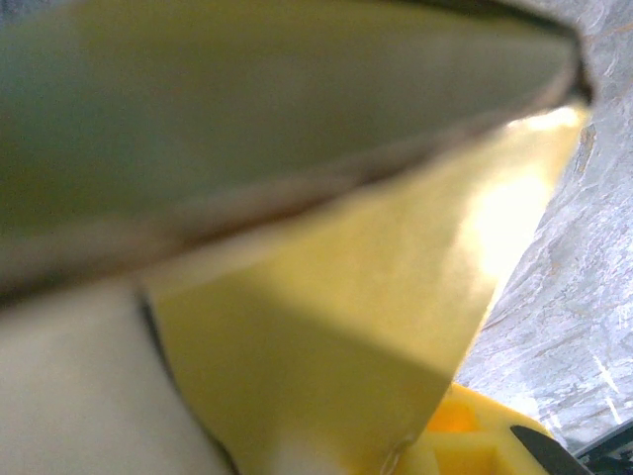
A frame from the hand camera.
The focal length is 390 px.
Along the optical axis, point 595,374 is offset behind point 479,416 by 0.238 m.
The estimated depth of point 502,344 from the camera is 0.281 m.
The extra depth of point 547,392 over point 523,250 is 0.112 m.
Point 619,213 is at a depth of 0.194 m.
